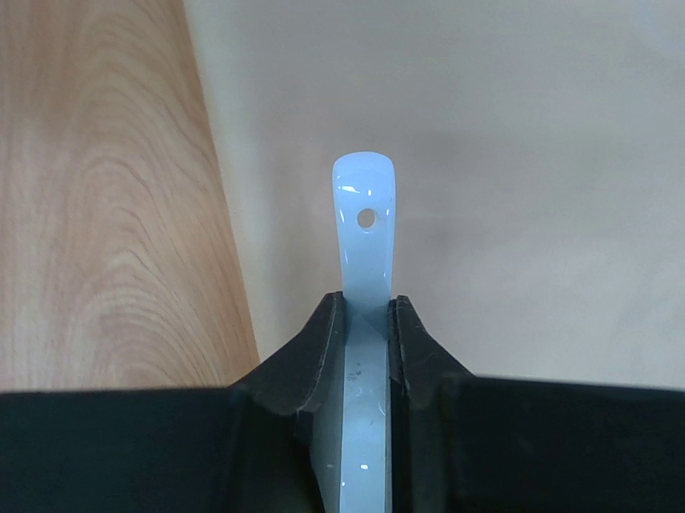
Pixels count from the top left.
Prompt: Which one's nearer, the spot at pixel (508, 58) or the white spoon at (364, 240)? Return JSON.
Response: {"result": "white spoon at (364, 240)"}

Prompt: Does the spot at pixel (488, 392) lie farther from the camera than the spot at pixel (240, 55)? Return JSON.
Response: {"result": false}

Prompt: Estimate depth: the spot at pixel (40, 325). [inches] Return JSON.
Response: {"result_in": 6.0}

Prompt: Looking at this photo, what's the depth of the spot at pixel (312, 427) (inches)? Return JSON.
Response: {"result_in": 2.5}

